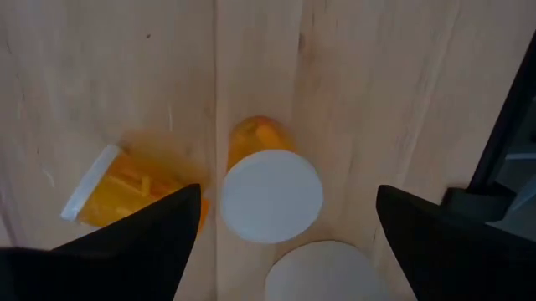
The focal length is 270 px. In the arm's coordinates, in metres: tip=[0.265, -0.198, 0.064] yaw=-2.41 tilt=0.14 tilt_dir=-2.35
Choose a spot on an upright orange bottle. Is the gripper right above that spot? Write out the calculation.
Upright orange bottle: at (267, 181)
Spot straight below the gripper: (291, 192)
Error right in the picture ≈ -0.010 m
Error up in the picture ≈ 0.005 m
Picture right, in the arm's axes = (cos(yaw), sin(yaw)) = (cos(-2.41), sin(-2.41)) = (-0.744, -0.668)
Picture up, in the arm's axes = (-sin(yaw), cos(yaw)) = (0.668, -0.744)
Move = error right × picture right + error up × picture up = -0.010 × (-0.744, -0.668) + 0.005 × (0.668, -0.744) = (0.011, 0.003) m
Target = tip + move = (0.265, -0.198) + (0.011, 0.003) = (0.276, -0.195) m
Distance to move = √(0.011² + 0.003²) = 0.011 m
Lined up (within 0.02 m)? 0.011 < 0.02, so yes
